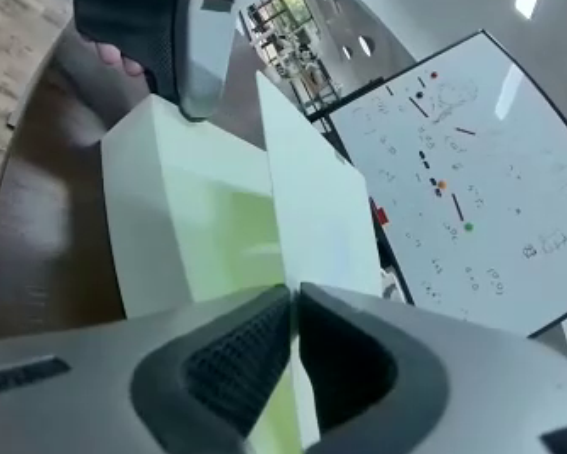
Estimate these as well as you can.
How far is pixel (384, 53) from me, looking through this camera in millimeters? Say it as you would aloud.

Three thousand six hundred fifteen millimetres

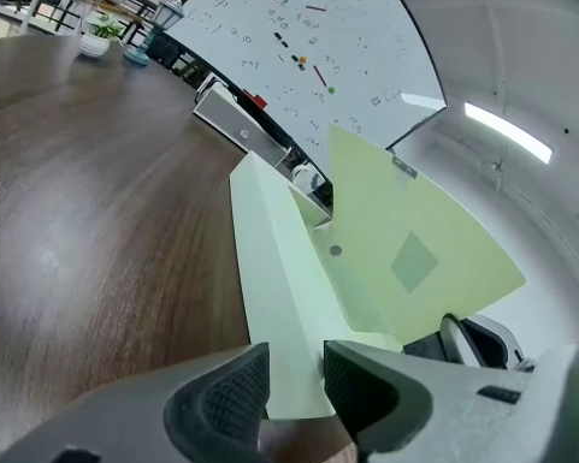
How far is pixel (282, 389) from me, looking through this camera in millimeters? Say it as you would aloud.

Ninety-four millimetres

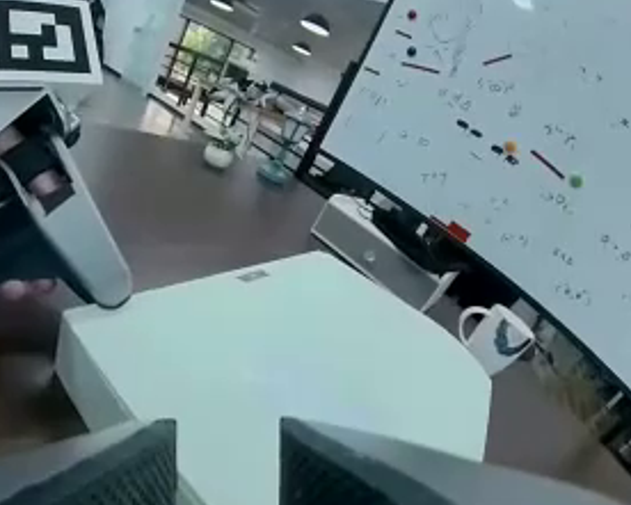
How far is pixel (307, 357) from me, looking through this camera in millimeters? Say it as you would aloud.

Two hundred thirty-three millimetres

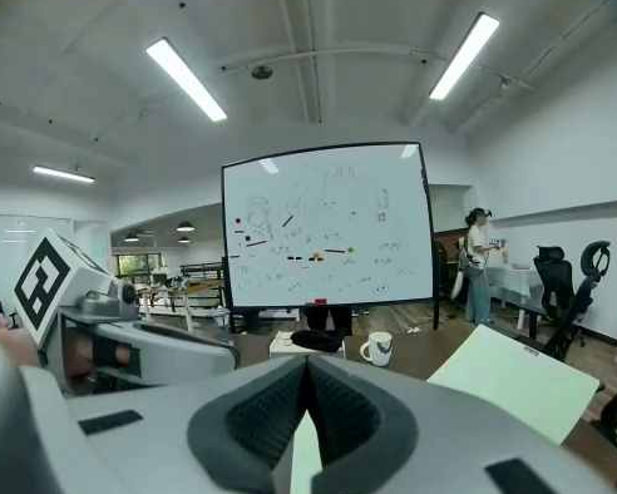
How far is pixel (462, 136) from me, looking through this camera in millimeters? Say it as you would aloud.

Two thousand seven hundred seventy-nine millimetres

